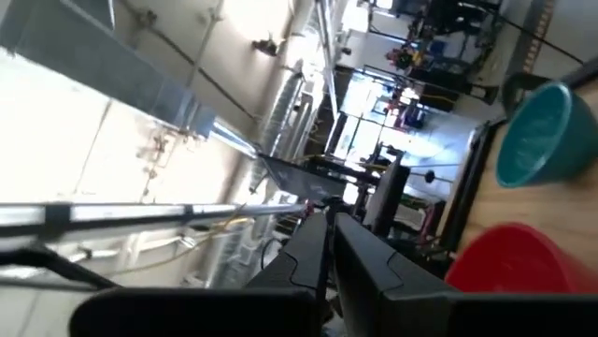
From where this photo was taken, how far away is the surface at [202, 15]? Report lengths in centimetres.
303.8 cm
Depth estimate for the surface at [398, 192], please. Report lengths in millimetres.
1136 mm
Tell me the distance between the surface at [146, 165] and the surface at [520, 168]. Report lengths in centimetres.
303.9 cm
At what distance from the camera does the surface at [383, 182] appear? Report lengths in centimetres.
126.9 cm
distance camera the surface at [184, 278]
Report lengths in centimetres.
401.0 cm
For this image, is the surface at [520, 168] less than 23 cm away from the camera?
No
